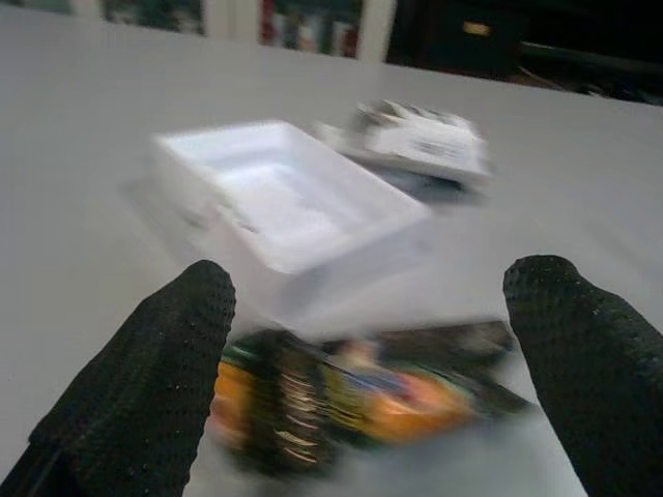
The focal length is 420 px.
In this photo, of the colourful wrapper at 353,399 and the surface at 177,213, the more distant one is the surface at 177,213.
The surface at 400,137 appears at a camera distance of 270 millimeters.
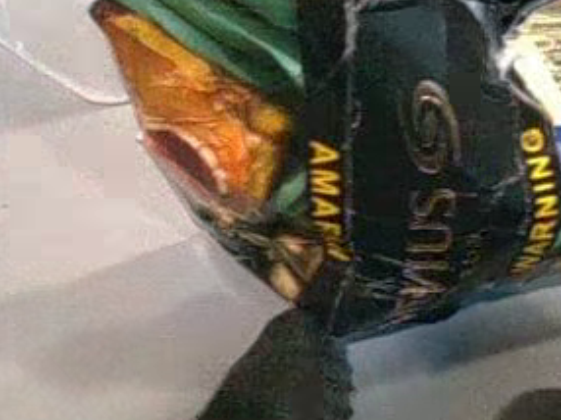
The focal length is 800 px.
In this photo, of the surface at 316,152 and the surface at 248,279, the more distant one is the surface at 248,279.
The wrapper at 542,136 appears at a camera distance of 89 millimeters.
